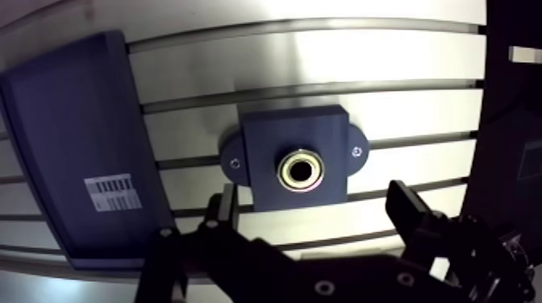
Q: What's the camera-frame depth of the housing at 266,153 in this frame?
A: 22.0 centimetres
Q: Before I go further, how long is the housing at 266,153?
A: 11.8 centimetres
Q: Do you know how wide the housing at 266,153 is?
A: 7.6 centimetres
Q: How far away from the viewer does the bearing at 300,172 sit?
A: 22.5 centimetres
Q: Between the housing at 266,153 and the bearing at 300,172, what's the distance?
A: 2.9 centimetres
